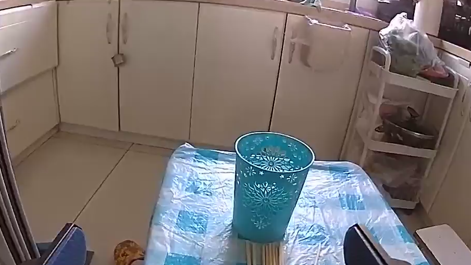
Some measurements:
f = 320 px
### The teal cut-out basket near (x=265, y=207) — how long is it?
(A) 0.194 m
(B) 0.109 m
(A) 0.194 m

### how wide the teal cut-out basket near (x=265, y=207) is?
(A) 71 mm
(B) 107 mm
(B) 107 mm

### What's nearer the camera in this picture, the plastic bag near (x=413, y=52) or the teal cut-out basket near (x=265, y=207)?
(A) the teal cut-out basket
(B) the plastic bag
(A) the teal cut-out basket

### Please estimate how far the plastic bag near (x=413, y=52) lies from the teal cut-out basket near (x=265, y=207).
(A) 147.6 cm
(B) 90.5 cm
(B) 90.5 cm

